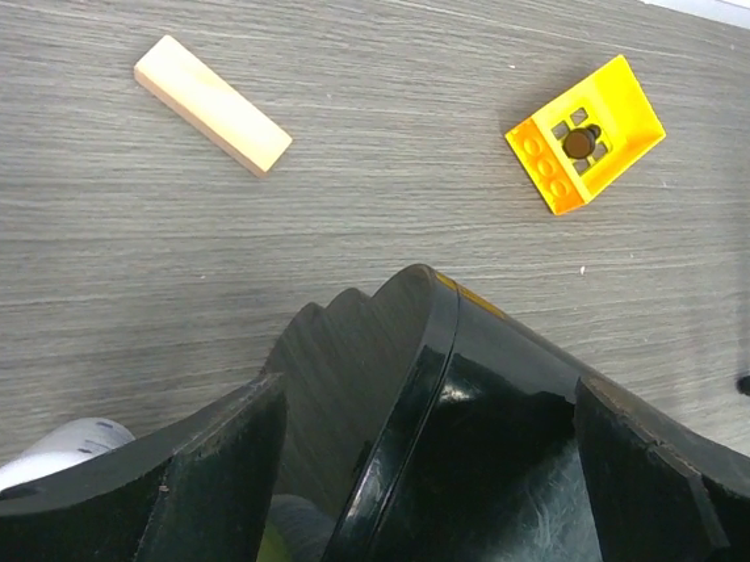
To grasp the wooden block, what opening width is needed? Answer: approximately 0.027 m
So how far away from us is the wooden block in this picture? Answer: approximately 0.277 m
